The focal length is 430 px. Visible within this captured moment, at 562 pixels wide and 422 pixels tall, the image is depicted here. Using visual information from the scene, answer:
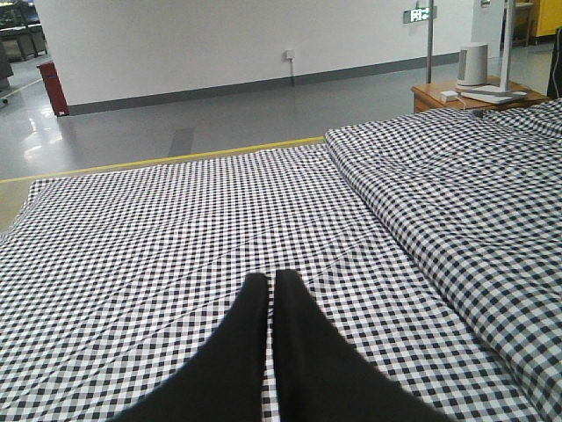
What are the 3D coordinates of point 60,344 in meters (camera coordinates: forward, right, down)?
(0.783, -0.380, 0.268)

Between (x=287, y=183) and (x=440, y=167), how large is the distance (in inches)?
16.60

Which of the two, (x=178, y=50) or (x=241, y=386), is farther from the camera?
(x=178, y=50)

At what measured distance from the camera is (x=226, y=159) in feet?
5.044

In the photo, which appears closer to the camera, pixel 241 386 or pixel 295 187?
pixel 241 386

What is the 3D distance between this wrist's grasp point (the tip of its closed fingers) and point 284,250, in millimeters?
853

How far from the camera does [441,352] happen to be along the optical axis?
2.183ft

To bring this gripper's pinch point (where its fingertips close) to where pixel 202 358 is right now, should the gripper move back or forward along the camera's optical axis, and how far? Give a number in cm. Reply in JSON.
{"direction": "back", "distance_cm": 4.4}

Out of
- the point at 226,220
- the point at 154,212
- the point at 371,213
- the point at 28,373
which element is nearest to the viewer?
the point at 28,373

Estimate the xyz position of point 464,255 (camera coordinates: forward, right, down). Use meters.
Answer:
(0.746, 0.327, 0.105)

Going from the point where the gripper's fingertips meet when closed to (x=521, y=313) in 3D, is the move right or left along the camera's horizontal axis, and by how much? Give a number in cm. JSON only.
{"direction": "right", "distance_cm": 34.4}

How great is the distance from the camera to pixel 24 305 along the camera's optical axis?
903mm

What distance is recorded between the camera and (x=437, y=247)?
2.602 feet

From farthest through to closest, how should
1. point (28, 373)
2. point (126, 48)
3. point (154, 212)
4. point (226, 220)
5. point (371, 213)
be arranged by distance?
point (126, 48)
point (154, 212)
point (226, 220)
point (371, 213)
point (28, 373)

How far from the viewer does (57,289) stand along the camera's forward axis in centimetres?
94.3

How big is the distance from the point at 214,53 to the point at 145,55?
2.317 ft

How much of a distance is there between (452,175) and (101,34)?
4233mm

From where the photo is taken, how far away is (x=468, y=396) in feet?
1.947

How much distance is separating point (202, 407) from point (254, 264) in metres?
0.883

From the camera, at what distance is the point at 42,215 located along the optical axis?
129.6 cm

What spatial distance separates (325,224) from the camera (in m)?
1.044

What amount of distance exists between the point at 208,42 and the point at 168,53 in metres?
0.430

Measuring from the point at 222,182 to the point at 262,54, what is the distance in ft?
11.401

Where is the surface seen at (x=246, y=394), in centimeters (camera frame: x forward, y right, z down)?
(6.4, -0.4, 2.9)

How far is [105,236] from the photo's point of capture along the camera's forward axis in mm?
1134

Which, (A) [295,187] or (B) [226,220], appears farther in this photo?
(A) [295,187]

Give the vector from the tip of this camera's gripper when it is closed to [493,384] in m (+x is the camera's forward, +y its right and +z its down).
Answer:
(0.483, 0.303, 0.232)
